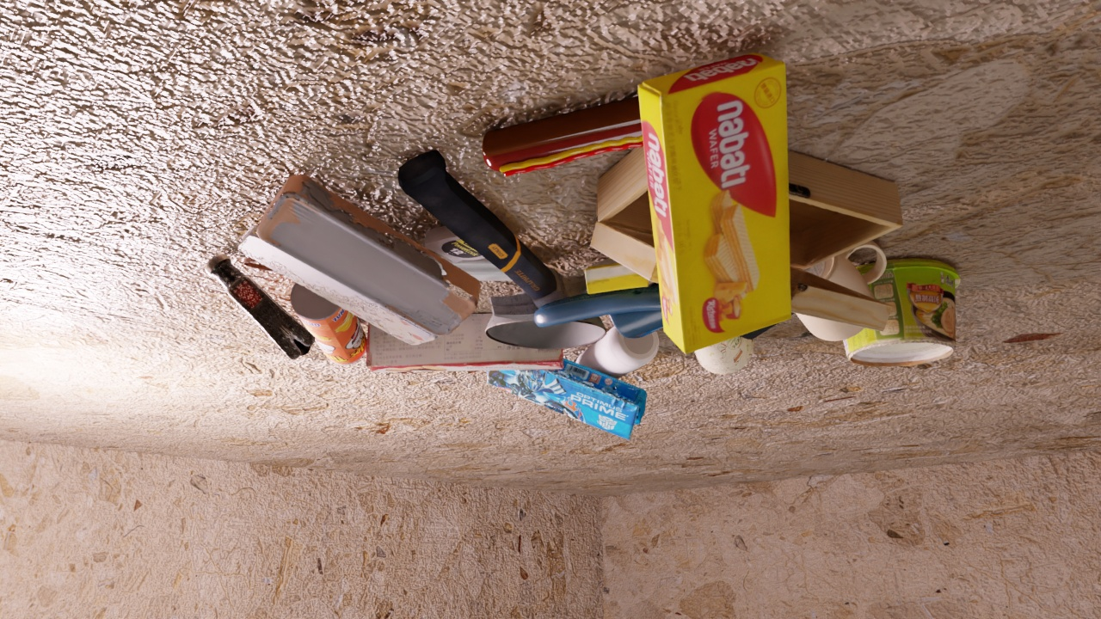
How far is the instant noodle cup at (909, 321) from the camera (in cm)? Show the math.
Opposite edges: (843, 342), (956, 342)
Physical size ≈ 13.3 cm
Size in pixels = 956 - 843 = 113 px
Focal length ≈ 790 px
Distance from the camera = focal length × physical size / size in pixels = 790 × 13.3 / 113 = 93.0 cm
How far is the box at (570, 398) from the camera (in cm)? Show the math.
Opposite edges: (492, 370), (636, 425)
Physical size ≈ 22.8 cm
Size in pixels = √((636 - 492)² + (425 - 370)²) = 154 px
Distance from the camera = focal length × physical size / size in pixels = 790 × 22.8 / 154 = 117.0 cm
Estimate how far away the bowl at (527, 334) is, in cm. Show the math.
Opposite edges: (491, 314), (603, 336)
Physical size ≈ 14.3 cm
Size in pixels = √((603 - 491)² + (336 - 314)²) = 114 px
Distance from the camera = focal length × physical size / size in pixels = 790 × 14.3 / 114 = 99.1 cm
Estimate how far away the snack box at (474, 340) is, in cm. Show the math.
Opposite edges: (366, 354), (563, 351)
Physical size ≈ 27.3 cm
Size in pixels = √((563 - 366)² + (354 - 351)²) = 197 px
Distance from the camera = focal length × physical size / size in pixels = 790 × 27.3 / 197 = 109.5 cm
